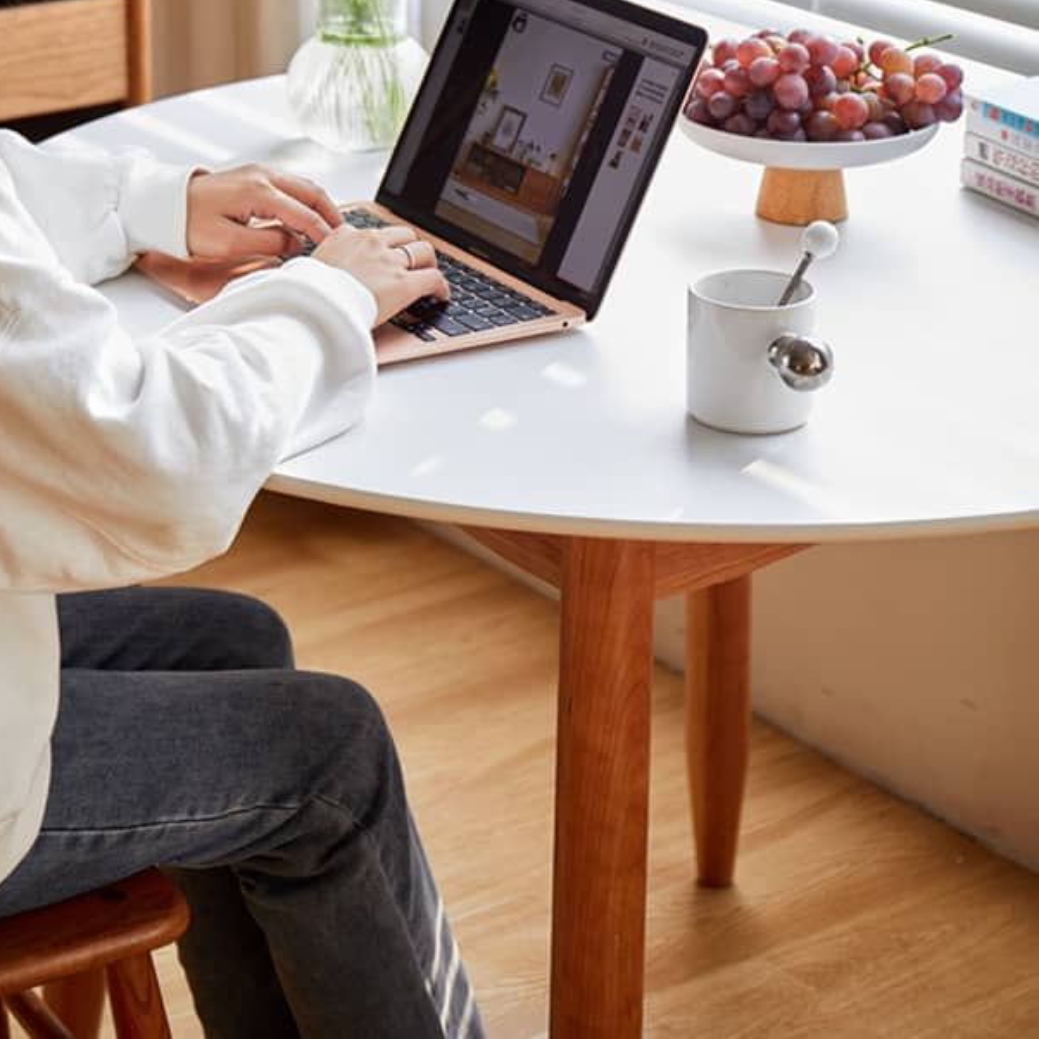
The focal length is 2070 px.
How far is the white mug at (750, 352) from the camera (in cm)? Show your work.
Edge pixels: (759, 269), (759, 436)
Actual size across the view ≈ 10.2 cm
Size in pixels = 436 − 269 = 167 px
Depth = focal length × actual size ÷ size in pixels = 2070 × 10.2 ÷ 167 = 126.4 cm
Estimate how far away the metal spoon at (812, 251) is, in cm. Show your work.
Edge pixels: (820, 220), (789, 304)
Actual size across the view ≈ 5.6 cm
Size in pixels = √((820 − 789)² + (304 − 220)²) = 90 px
Depth = focal length × actual size ÷ size in pixels = 2070 × 5.6 ÷ 90 = 128.8 cm
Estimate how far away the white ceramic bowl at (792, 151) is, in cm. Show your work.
Edge pixels: (679, 129), (933, 140)
Actual size across the view ≈ 19.2 cm
Size in pixels = √((933 − 679)² + (140 − 129)²) = 254 px
Depth = focal length × actual size ÷ size in pixels = 2070 × 19.2 ÷ 254 = 156.5 cm
